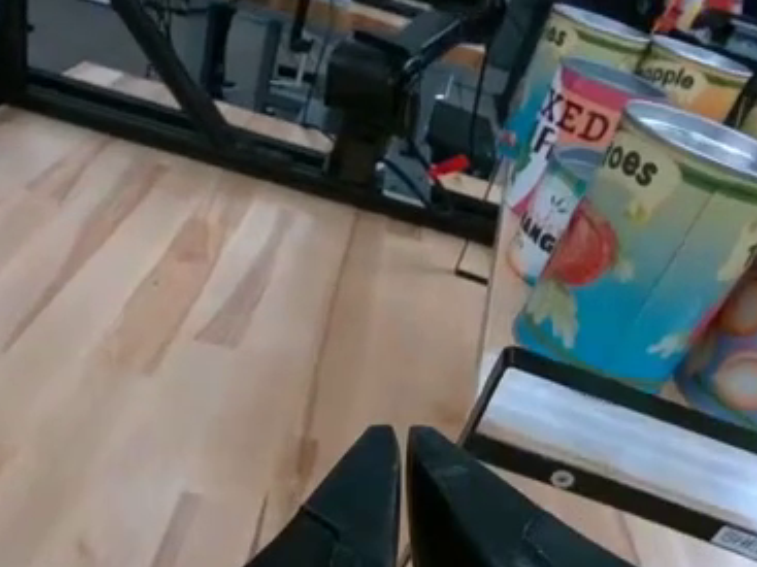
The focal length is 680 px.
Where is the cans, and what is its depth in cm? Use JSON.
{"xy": [685, 250], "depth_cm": 22.2}
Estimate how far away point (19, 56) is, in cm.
65.5
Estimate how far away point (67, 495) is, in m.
0.337
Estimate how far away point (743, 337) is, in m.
0.256
